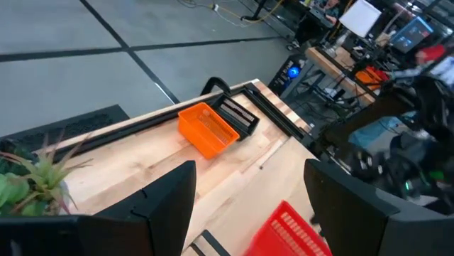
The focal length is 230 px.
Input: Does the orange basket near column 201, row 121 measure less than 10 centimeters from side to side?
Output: No
